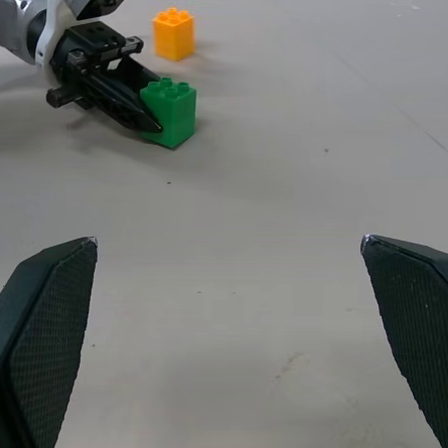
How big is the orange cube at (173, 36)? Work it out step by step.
Actual size ≈ 5.1 cm
Edge pixels: (173, 7), (173, 60)
Size in the image = 60 - 7 = 53 px
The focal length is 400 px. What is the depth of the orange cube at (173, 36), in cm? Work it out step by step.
Depth = focal length · actual size / size in the image = 400 · 5.1 / 53 = 38.5 cm
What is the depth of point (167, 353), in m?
0.189
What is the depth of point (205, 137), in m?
0.317
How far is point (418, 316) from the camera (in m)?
0.078
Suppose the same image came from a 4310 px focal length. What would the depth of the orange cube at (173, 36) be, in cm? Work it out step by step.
Depth = focal length · actual size / size in the image = 4310 · 5.1 / 53 = 414.7 cm
